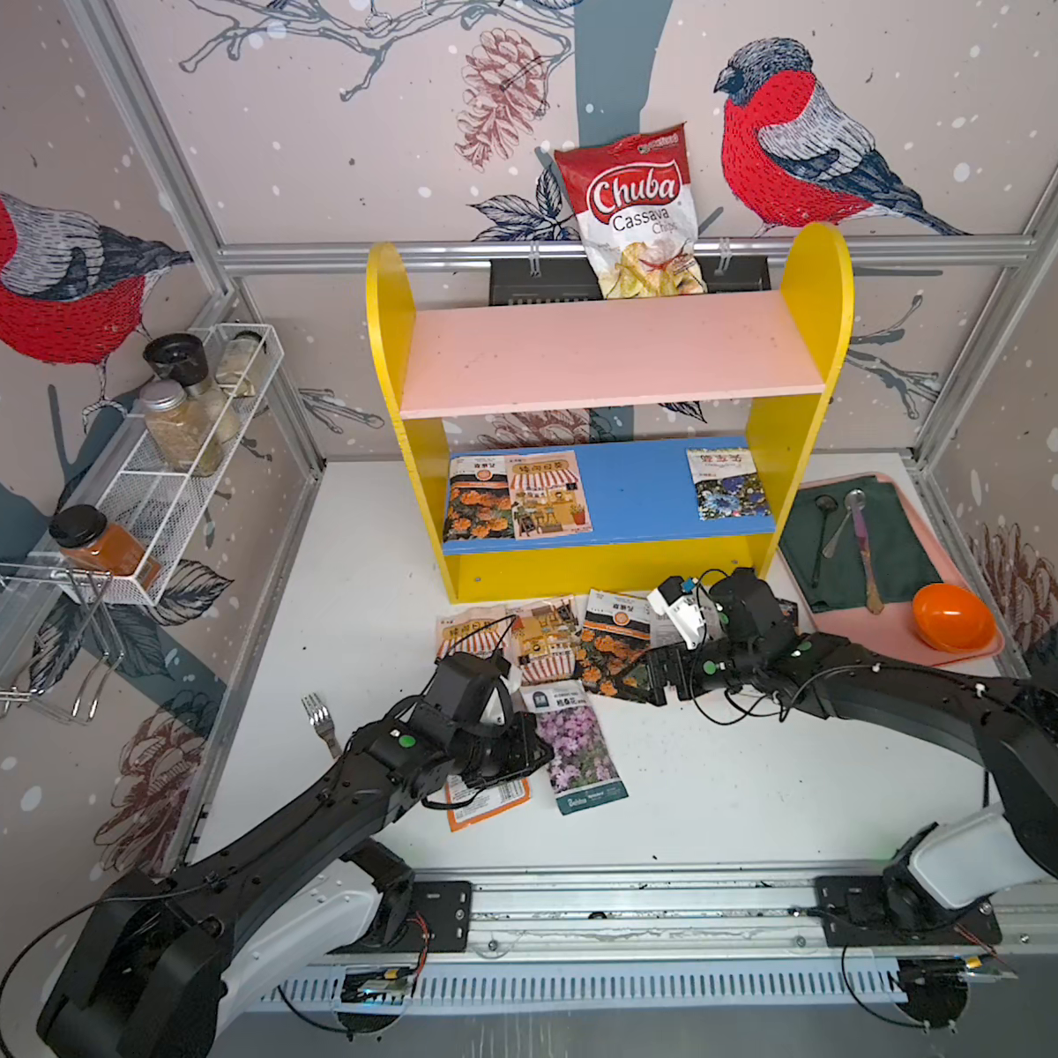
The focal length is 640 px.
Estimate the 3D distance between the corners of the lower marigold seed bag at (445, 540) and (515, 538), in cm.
10.1
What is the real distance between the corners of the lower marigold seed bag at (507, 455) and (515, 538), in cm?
16.1
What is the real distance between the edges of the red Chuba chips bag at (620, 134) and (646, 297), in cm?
21.0
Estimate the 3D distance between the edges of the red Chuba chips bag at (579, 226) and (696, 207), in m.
0.166
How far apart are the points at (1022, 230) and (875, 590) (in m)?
0.576
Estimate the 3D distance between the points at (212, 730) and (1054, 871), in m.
1.019
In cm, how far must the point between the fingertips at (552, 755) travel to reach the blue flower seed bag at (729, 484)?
47.6
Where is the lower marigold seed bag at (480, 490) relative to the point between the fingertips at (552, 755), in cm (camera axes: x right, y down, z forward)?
-12.1, -34.2, 17.3
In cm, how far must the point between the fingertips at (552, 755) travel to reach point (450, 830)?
16.0
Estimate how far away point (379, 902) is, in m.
0.634
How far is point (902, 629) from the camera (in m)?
0.989
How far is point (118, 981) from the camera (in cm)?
43.1
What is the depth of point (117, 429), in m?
0.763
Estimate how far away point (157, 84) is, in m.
0.793
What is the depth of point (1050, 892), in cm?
77.3
